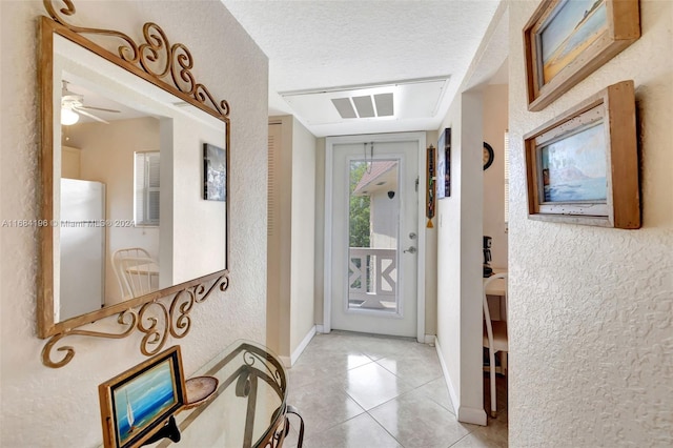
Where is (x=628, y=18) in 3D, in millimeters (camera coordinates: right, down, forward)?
(530, -373, 494)

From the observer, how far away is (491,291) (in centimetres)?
185

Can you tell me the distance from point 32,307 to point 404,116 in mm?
2446

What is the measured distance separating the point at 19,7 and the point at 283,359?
7.99ft

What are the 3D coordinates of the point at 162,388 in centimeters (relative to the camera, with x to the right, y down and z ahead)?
(-49, 46, 76)

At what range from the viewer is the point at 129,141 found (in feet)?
2.66

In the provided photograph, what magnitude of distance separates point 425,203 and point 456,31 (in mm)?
1731

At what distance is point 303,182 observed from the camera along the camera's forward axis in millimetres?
2686

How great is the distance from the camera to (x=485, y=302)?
179 centimetres

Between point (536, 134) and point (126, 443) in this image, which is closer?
point (126, 443)

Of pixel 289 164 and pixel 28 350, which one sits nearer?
pixel 28 350

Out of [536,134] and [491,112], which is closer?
[536,134]

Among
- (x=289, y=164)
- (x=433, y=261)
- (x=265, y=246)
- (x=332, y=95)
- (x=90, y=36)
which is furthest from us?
(x=433, y=261)

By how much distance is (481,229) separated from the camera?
5.77 ft

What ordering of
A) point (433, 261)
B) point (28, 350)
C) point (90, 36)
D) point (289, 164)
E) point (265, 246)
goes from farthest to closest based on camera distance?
point (433, 261), point (289, 164), point (265, 246), point (90, 36), point (28, 350)

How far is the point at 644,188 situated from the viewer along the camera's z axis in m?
0.49

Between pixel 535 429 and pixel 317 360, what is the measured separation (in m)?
1.92

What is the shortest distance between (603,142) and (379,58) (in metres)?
1.32

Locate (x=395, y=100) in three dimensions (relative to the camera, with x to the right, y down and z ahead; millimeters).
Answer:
(450, -937, 2062)

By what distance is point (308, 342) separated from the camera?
2.81 m

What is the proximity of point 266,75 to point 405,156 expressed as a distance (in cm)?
178

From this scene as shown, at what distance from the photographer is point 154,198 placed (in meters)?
0.88

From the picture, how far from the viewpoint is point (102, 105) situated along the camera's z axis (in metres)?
0.73
